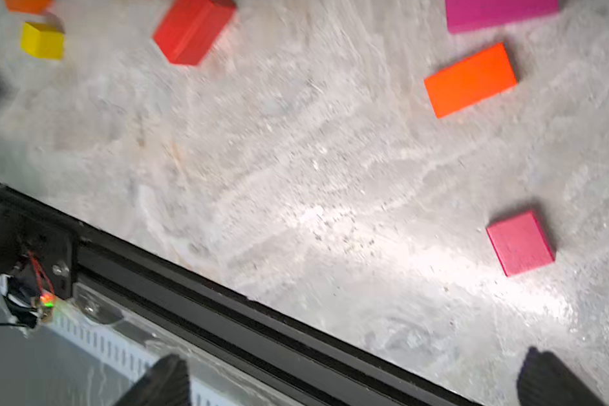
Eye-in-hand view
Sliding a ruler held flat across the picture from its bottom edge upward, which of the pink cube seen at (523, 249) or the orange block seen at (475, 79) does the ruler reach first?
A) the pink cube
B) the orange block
A
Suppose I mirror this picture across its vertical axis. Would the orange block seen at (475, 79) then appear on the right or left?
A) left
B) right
A
